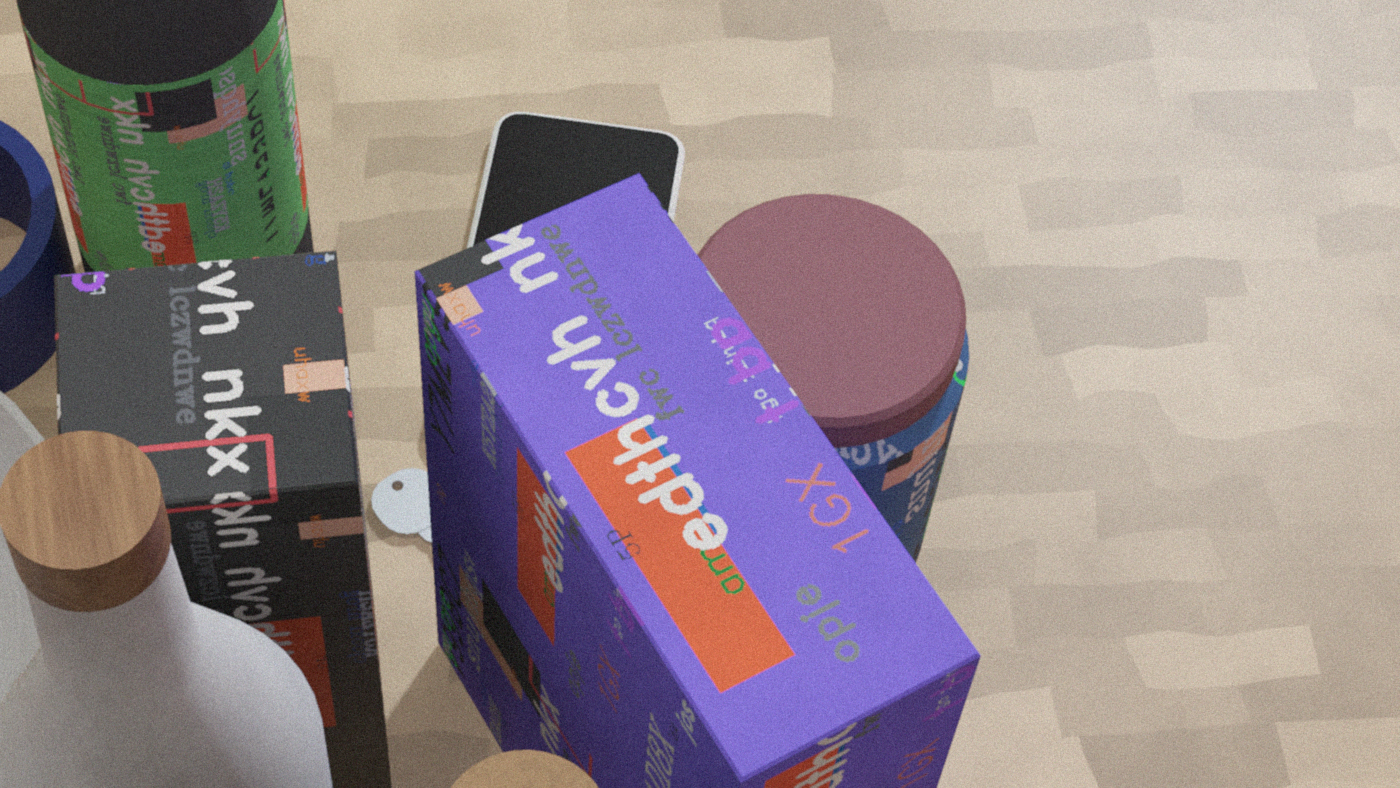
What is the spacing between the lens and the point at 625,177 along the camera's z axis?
35.13 inches

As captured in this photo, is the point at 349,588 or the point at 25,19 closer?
the point at 349,588

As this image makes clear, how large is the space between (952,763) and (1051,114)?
0.263m

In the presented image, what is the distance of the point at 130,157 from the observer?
75.1 cm

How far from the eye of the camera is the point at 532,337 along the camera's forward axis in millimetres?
620

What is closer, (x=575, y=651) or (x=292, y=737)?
(x=292, y=737)

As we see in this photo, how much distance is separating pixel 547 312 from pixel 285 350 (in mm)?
66

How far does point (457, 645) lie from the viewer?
0.774 metres

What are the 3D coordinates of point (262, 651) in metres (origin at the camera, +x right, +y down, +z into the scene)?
(-0.097, 0.057, 0.568)

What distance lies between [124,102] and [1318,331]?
16.30 inches

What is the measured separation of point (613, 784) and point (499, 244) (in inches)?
5.76

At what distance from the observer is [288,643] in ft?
2.207

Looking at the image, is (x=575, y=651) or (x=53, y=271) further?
(x=53, y=271)

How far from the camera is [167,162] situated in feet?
2.469

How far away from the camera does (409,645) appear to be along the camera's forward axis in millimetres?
799

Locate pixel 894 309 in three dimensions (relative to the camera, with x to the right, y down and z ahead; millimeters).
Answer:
(55, -24, 723)

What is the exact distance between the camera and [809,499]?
1.969 feet
